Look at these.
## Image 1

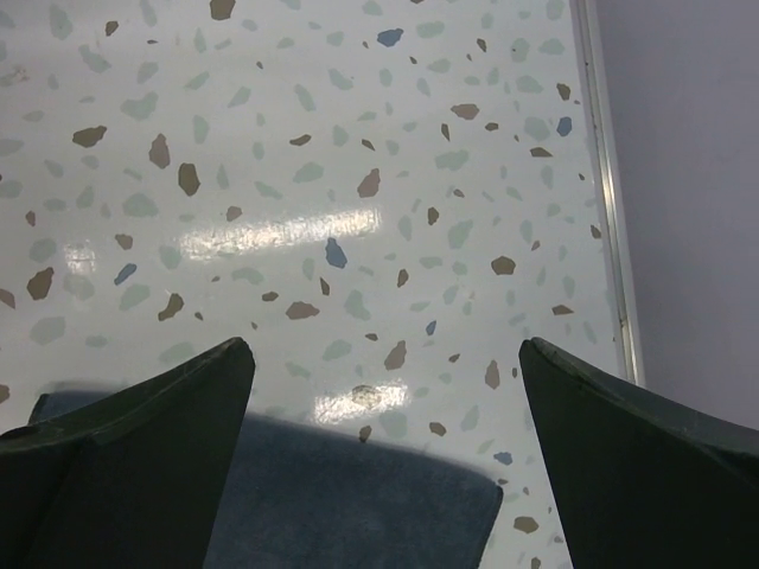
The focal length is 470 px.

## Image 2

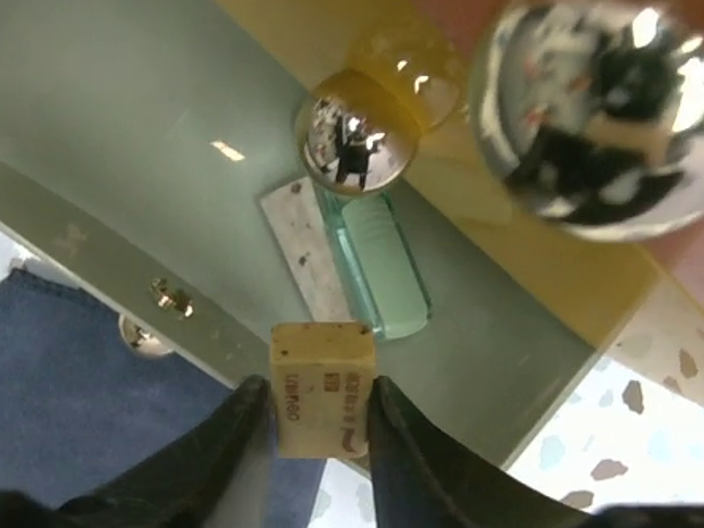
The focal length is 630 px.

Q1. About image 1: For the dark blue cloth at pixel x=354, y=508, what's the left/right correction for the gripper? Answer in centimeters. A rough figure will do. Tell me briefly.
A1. Maybe 2cm to the left.

